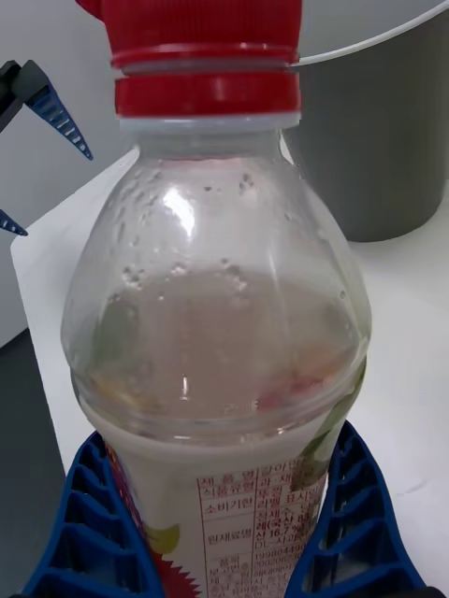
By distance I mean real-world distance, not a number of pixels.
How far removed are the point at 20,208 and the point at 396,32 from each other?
1581mm

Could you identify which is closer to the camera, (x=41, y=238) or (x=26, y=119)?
(x=41, y=238)

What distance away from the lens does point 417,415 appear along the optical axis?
1.022 feet

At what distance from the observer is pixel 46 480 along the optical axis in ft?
4.36

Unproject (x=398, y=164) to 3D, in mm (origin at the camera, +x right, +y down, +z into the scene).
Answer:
(167, -129, 343)

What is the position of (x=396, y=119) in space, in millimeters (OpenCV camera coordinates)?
(146, -153, 303)

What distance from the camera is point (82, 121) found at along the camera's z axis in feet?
4.75

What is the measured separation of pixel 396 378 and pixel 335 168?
21.0cm

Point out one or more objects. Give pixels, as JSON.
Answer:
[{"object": "bottle", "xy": [220, 318]}]

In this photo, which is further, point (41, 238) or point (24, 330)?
point (24, 330)

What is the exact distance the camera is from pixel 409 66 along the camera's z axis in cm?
26.9

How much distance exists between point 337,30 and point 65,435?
0.56m

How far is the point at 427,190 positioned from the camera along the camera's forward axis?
384 millimetres

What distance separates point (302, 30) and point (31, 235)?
661 millimetres

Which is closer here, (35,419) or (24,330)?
(35,419)

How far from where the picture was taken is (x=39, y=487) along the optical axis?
51.86 inches

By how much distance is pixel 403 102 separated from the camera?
0.29m

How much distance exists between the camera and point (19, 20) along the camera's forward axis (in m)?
1.16
